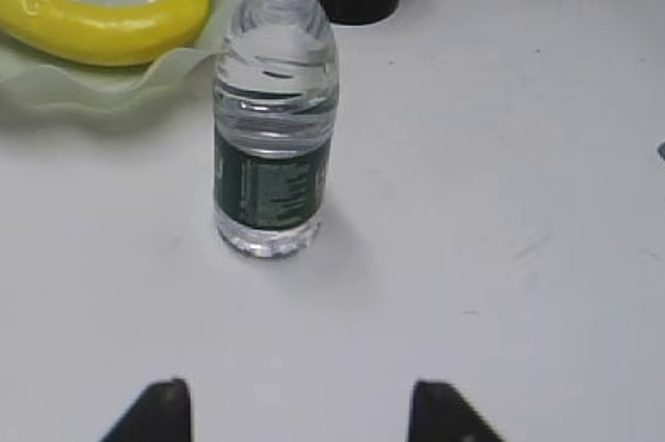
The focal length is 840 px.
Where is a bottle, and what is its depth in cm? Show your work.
Pixel: (276, 76)
Edges: (215, 91), (338, 91)
Apparent size = 338 - 215 = 123 px
Real size: about 5.6 cm
Depth = focal length * real size / apparent size = 840 * 5.6 / 123 = 38.2 cm
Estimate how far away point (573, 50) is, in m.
0.59
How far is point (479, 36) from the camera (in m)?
0.59
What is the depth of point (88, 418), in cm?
38.0
